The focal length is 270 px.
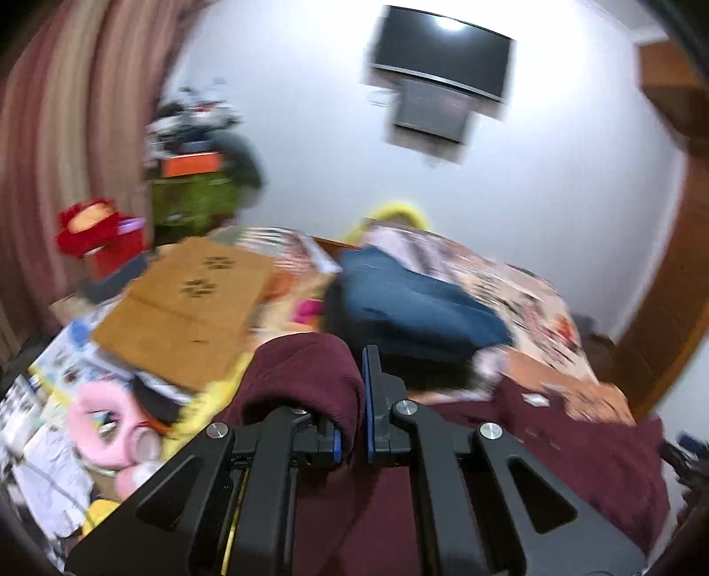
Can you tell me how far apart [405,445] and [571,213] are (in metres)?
1.83

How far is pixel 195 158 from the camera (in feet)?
3.37

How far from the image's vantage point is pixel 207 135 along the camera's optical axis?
41.76 inches

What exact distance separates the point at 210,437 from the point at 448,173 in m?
1.52

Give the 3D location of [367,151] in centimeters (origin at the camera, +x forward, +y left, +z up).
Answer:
(135.1, -6.4, 72.4)

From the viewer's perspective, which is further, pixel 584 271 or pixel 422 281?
pixel 584 271

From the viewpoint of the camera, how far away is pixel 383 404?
0.275ft

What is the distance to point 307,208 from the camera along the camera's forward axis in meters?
1.57

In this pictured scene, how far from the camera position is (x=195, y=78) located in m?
1.20

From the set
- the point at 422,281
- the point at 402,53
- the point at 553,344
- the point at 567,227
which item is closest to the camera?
the point at 422,281

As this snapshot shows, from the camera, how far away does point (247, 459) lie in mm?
63

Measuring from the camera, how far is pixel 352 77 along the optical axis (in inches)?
45.31

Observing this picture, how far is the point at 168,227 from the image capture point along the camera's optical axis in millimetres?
1250

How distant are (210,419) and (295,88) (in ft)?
5.21

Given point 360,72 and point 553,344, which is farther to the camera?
point 360,72

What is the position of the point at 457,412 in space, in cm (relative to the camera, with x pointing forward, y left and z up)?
(32.0, -13.6, -17.0)

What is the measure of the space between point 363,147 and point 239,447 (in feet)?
4.95

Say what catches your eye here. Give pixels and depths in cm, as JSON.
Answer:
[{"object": "cardboard box", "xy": [186, 305], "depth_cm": 53.0}]
